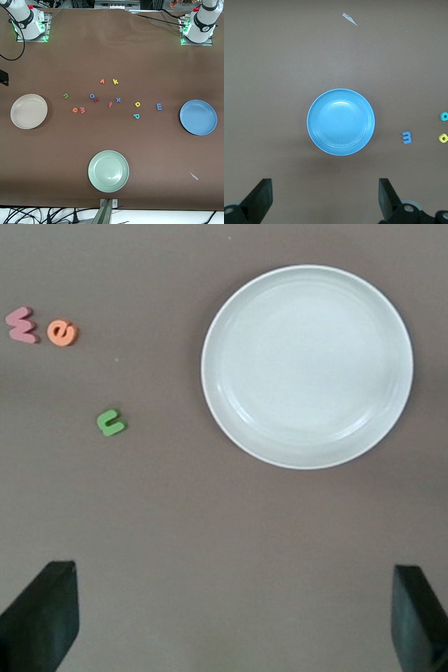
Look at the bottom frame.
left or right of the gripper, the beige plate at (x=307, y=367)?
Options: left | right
right
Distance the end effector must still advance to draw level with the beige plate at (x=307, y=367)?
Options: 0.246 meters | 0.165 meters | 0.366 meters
0.366 meters
